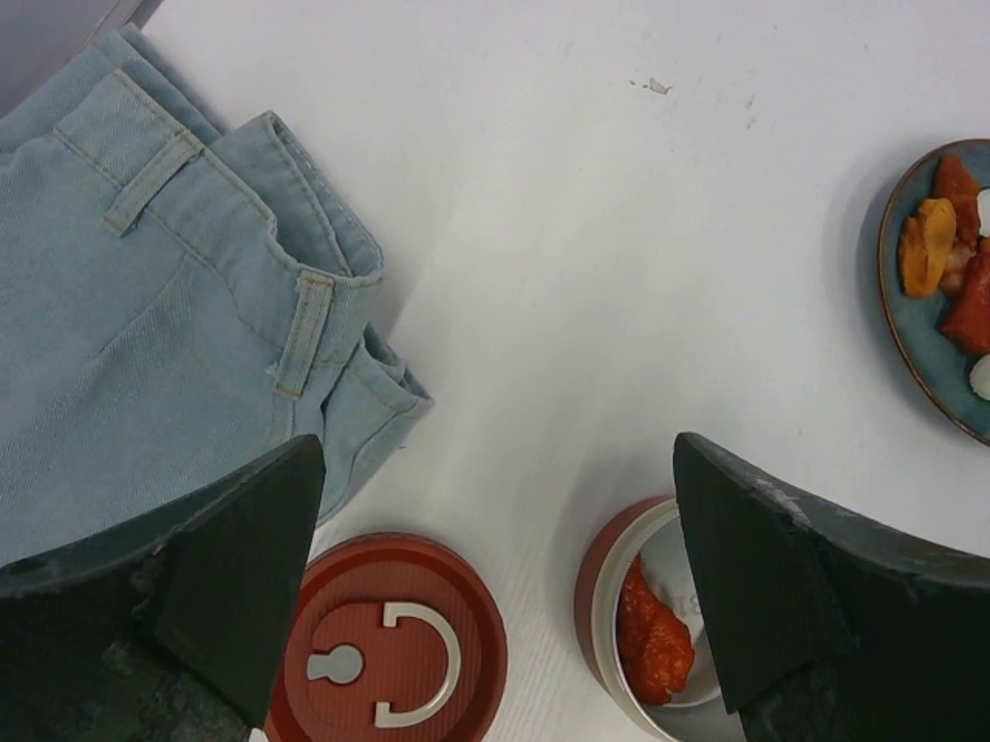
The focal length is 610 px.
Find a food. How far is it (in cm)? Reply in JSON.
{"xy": [925, 238], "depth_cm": 36.6}
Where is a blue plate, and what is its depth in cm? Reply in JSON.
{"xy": [939, 367], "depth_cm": 36.9}
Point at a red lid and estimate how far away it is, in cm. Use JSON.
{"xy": [396, 653], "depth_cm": 27.6}
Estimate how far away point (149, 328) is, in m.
0.279
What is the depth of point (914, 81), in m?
0.428
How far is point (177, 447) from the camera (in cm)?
27.0
